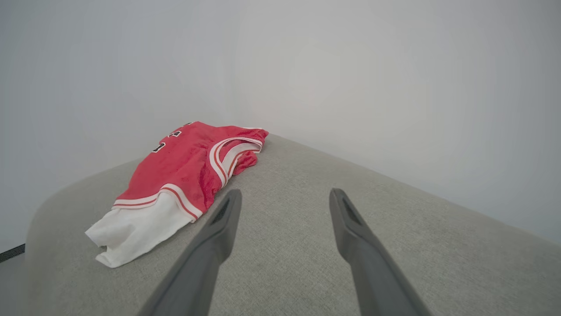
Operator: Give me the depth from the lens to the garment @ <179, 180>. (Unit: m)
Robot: 0.288 m
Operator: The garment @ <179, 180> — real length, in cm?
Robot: 29.3 cm
